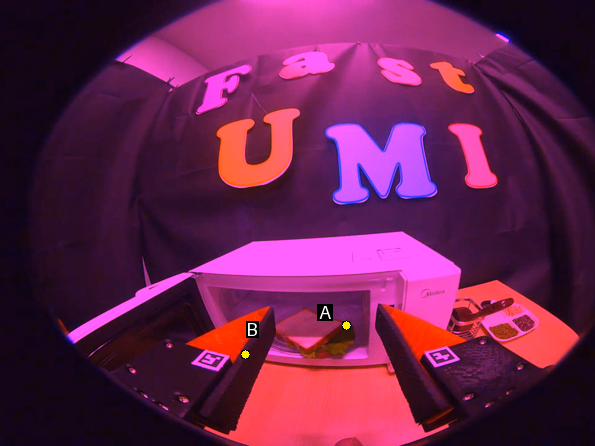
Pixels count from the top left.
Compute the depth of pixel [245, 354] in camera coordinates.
8.0 centimetres
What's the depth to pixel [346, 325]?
33.4 centimetres
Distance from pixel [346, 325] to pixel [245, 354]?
32.1 centimetres
